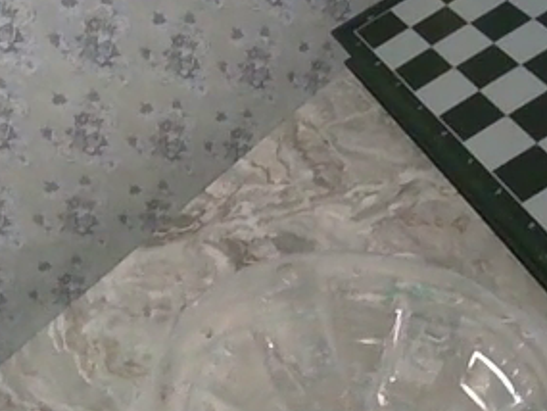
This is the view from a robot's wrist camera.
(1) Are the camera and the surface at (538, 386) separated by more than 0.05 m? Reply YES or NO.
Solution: YES
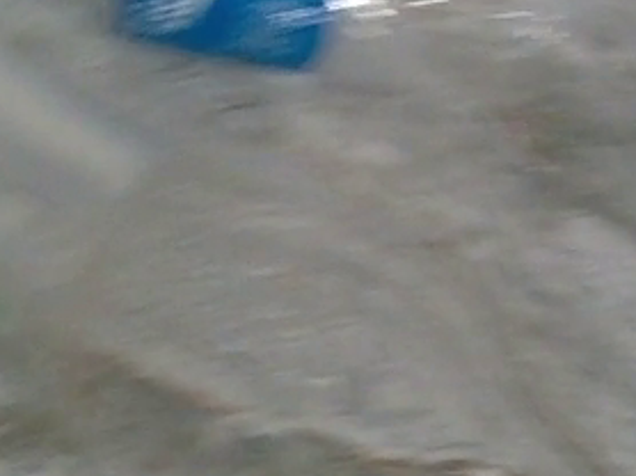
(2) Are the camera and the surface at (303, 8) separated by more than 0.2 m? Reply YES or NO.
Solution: YES
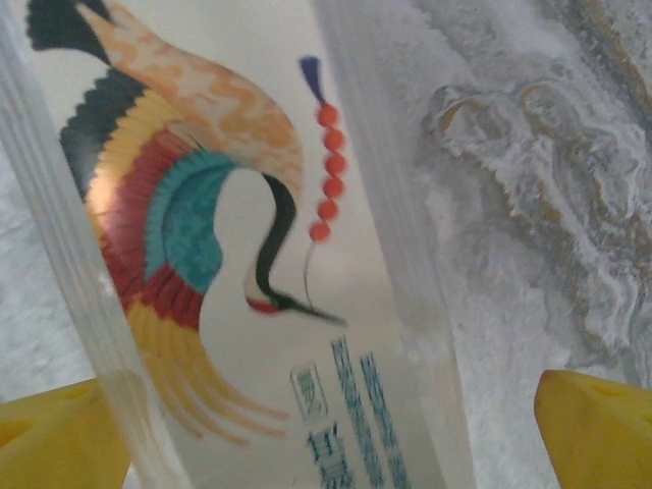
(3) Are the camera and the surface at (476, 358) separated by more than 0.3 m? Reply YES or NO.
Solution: NO
